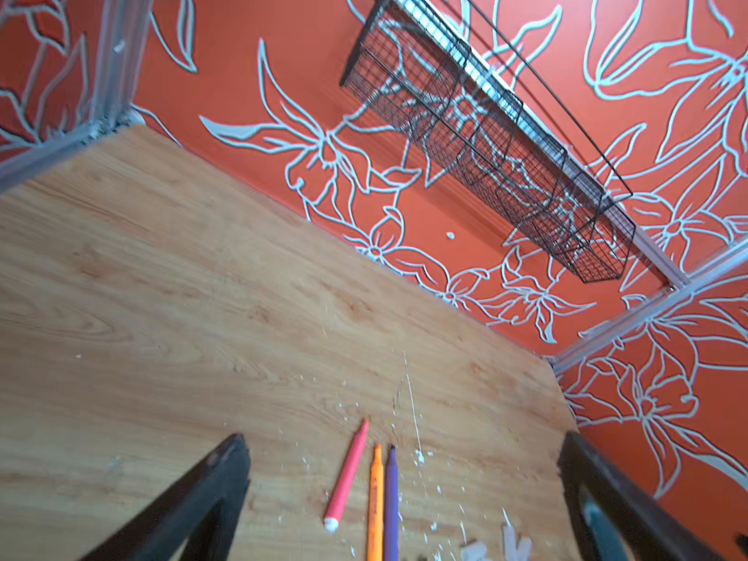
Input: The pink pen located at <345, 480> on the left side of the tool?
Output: yes
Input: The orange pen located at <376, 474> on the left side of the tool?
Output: yes
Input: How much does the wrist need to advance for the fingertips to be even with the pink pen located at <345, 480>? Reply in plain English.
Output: Close to 0.156 m.
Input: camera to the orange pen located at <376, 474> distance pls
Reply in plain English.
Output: The camera is 0.386 m from the orange pen located at <376, 474>.
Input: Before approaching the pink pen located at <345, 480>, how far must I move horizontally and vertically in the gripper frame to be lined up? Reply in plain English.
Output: To line the gripper up with the pink pen located at <345, 480> in its own frame, it should move 0.061 m left and 0.271 m down.
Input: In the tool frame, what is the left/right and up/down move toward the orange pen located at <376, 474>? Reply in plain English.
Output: The alignment correction needed for the orange pen located at <376, 474> in the gripper's frame is 0.028 m left and 0.294 m down.
